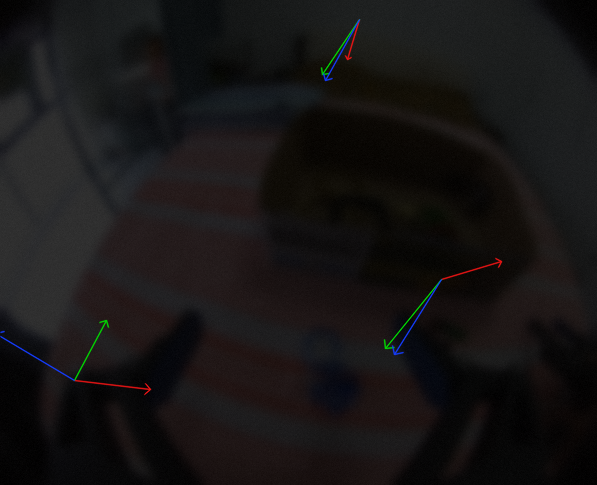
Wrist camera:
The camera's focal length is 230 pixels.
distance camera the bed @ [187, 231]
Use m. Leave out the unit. 0.268
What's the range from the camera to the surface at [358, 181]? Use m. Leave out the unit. 0.299
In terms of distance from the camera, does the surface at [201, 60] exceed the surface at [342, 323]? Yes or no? Yes
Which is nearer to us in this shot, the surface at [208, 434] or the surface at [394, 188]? surface at [208, 434]
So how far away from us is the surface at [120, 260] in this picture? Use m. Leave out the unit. 0.240
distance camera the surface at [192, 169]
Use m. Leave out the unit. 0.350
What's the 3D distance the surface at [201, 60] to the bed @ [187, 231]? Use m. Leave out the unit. 1.754
